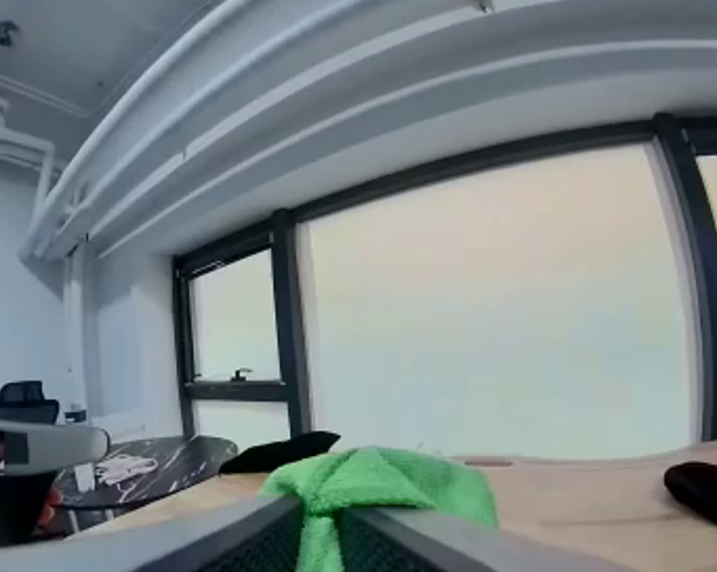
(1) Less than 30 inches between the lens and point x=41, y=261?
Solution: No.
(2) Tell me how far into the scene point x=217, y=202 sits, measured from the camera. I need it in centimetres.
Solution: Roughly 134.8 centimetres.
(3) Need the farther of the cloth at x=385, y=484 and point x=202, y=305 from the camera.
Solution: Point x=202, y=305 is further.
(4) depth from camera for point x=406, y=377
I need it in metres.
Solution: Approximately 1.238 metres.
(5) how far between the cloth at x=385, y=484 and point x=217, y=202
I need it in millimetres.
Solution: Roughly 1478 millimetres in a straight line.
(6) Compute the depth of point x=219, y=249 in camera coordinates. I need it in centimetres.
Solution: 168.8 centimetres or so.
